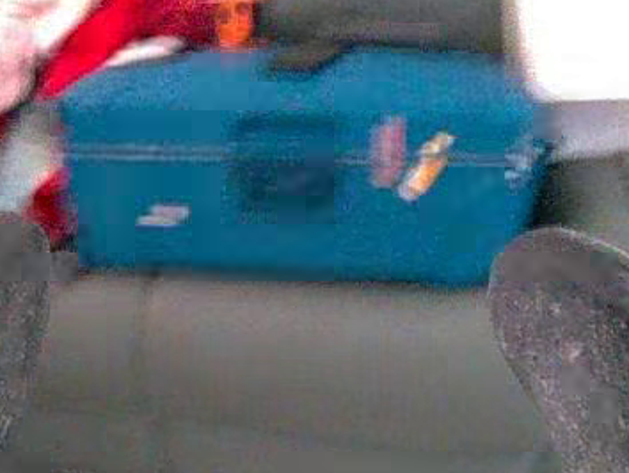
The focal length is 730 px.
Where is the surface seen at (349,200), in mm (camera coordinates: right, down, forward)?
(40, -45, 884)

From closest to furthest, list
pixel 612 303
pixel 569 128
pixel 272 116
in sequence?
pixel 612 303
pixel 272 116
pixel 569 128

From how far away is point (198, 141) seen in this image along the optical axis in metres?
0.868

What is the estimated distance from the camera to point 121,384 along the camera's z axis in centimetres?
95.1

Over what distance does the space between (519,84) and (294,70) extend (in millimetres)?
288

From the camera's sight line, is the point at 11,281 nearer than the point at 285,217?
Yes

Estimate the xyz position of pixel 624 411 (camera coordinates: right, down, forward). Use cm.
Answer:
(3.1, 1.8, 7.9)

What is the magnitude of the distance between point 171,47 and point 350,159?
410mm

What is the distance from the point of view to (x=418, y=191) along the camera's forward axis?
875mm

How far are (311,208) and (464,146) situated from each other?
0.192 meters

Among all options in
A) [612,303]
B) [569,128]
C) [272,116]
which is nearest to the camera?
[612,303]

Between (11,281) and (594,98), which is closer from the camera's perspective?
(11,281)

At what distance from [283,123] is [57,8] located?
1.584 feet

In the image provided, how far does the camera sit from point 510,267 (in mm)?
101

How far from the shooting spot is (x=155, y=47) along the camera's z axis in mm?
1095

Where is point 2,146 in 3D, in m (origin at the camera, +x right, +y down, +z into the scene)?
(-0.514, -0.147, 1.137)

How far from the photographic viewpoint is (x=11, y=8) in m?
1.178

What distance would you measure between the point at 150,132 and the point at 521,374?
31.99 inches

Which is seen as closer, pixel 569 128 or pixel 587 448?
pixel 587 448

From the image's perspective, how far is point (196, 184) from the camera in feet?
2.914

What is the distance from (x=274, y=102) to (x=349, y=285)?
0.828 ft

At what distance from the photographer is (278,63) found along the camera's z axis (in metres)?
0.897

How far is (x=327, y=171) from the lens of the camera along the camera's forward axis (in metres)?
0.871
